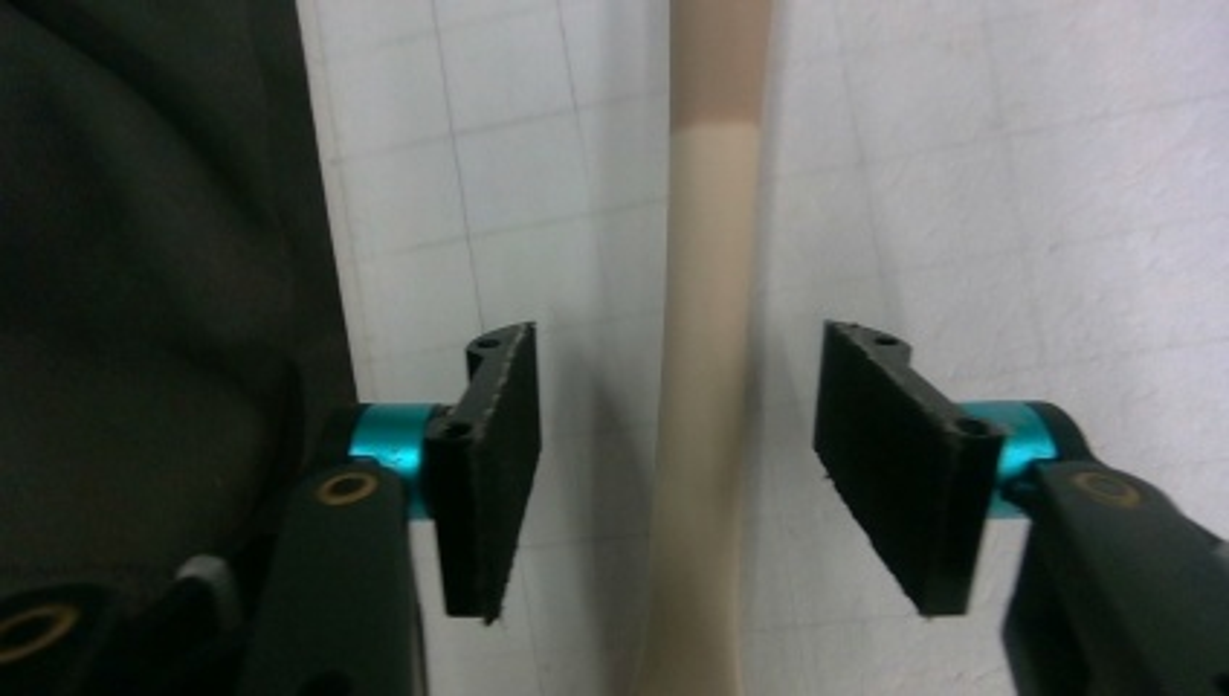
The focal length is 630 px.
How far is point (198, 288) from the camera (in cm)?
16.8
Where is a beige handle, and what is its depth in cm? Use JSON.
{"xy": [711, 253], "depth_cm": 8.8}
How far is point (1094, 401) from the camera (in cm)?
10.5
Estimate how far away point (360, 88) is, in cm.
12.2
